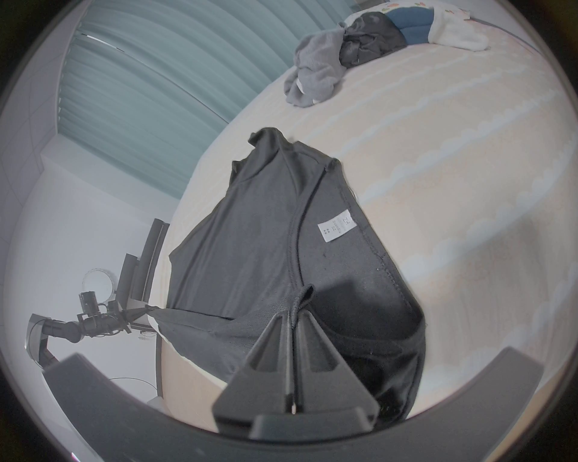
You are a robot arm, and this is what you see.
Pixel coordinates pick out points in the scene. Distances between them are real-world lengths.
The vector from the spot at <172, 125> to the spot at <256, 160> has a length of 187.0 centimetres.
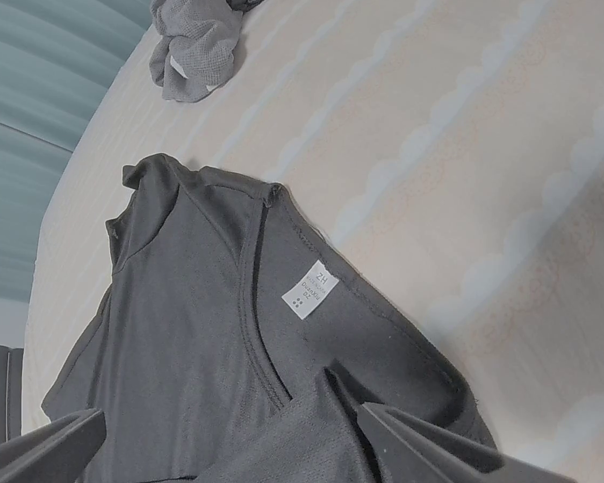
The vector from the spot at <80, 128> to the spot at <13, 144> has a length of 42.0 centimetres.
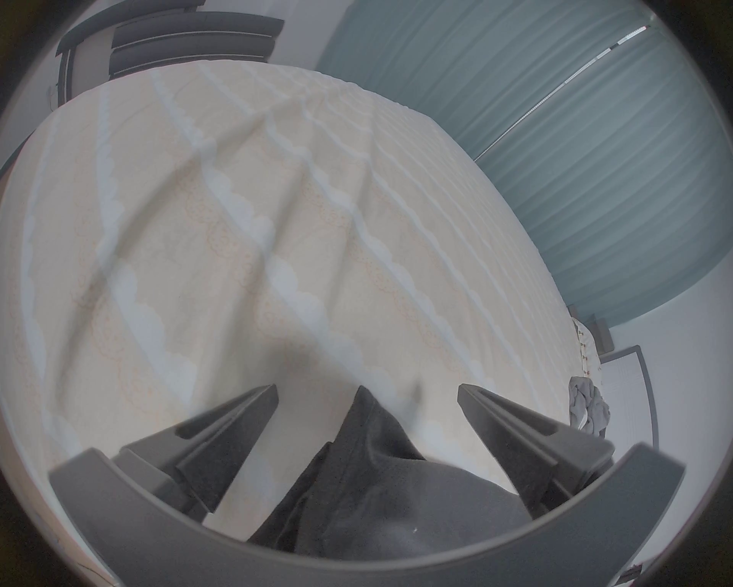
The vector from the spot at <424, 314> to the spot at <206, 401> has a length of 14.9 centimetres.
